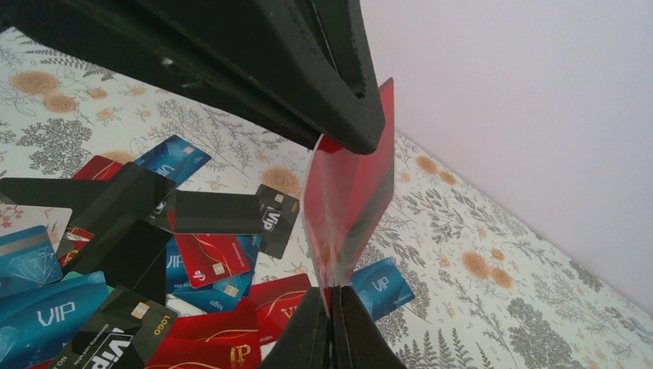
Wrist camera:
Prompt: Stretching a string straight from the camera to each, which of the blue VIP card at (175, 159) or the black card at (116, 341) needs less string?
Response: the black card

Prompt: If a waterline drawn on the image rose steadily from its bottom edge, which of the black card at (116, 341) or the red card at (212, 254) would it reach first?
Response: the black card

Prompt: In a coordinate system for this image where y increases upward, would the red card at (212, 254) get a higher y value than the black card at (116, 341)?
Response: yes

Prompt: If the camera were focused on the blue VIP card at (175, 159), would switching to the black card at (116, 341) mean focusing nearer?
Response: yes

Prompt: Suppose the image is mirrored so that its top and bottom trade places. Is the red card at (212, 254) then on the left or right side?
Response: left

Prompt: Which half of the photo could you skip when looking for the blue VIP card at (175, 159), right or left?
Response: right

